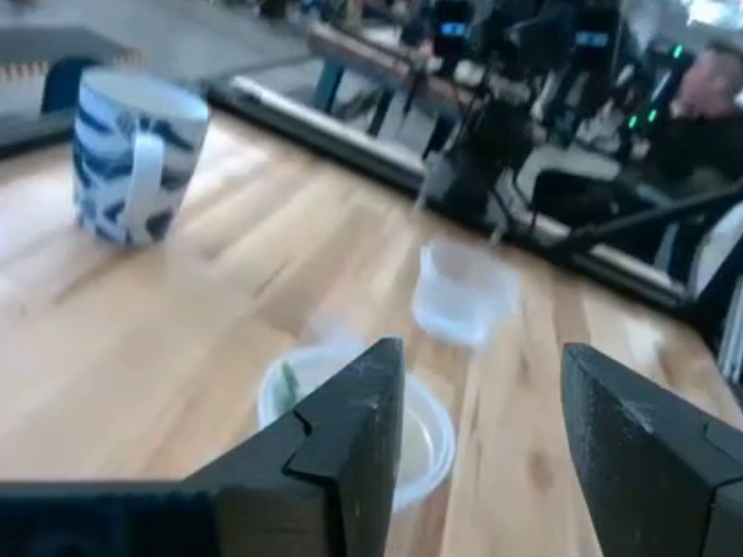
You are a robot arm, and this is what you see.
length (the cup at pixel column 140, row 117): 12.7 cm
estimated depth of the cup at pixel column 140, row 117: 38.5 cm
